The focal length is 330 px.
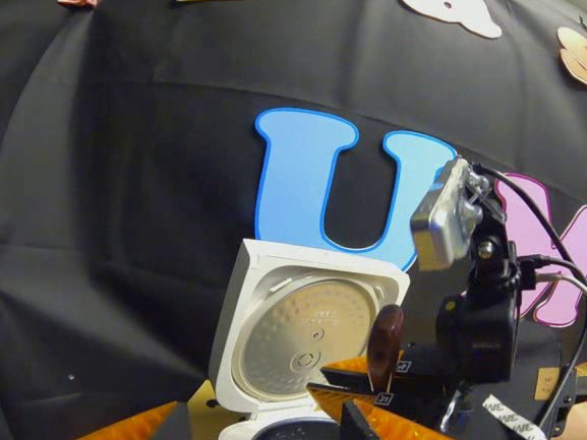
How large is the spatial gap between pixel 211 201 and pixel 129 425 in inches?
17.85

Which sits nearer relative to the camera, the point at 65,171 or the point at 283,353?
the point at 283,353

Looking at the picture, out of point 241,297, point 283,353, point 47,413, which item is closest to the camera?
point 241,297

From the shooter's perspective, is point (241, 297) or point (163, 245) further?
point (163, 245)

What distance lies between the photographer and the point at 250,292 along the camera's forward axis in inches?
11.66

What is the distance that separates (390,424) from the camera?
10.3cm

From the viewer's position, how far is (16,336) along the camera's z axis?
0.422 m

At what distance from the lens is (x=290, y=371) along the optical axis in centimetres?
36.7

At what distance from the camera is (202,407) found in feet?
1.782

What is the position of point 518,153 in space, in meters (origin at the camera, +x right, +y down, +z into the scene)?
(0.416, -0.155, 0.491)

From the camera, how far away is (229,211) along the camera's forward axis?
1.716ft

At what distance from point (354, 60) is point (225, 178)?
31.9 cm

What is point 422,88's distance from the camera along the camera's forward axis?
19.29 inches

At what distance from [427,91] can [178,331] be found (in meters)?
0.686

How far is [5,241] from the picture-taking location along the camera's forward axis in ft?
1.391

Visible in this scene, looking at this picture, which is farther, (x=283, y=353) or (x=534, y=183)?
(x=534, y=183)

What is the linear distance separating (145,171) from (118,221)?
11.7 cm

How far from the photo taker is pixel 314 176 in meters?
0.508

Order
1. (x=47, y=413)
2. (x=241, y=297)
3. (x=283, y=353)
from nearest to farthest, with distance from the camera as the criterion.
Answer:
(x=241, y=297) < (x=283, y=353) < (x=47, y=413)

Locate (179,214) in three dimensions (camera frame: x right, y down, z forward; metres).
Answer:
(-0.192, -0.013, 0.527)

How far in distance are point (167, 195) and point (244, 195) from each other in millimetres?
135

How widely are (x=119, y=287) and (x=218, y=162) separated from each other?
331 millimetres

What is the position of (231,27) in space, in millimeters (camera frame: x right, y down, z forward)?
(-101, -401, 488)
